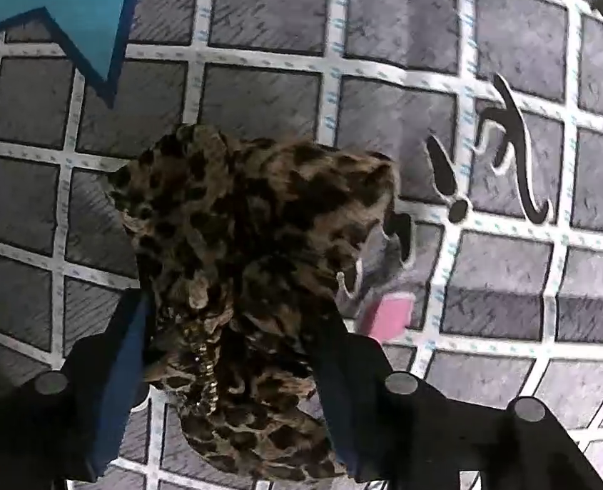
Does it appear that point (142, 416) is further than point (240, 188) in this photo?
Yes

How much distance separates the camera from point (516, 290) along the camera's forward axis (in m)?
0.14

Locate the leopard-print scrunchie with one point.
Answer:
(250, 297)

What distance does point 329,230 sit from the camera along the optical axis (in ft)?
0.38

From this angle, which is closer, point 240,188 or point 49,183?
point 240,188

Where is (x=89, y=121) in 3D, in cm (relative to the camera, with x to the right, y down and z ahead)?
(-7.7, -4.5, 14.3)

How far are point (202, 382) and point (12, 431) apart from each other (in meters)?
0.07

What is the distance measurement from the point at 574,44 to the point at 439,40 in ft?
0.17

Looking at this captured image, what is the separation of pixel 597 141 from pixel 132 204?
0.516ft

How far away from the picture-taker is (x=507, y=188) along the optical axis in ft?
0.44

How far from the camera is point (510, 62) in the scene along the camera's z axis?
0.413ft

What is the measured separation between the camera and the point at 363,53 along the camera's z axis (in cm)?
13.0

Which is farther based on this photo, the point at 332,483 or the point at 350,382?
the point at 332,483

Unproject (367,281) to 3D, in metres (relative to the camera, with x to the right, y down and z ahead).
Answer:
(0.022, 0.012, 0.143)

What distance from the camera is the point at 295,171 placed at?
0.382 ft

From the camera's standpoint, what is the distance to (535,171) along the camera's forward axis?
13.1 centimetres

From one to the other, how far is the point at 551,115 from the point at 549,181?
0.072 ft

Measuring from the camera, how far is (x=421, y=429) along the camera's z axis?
2.84 inches
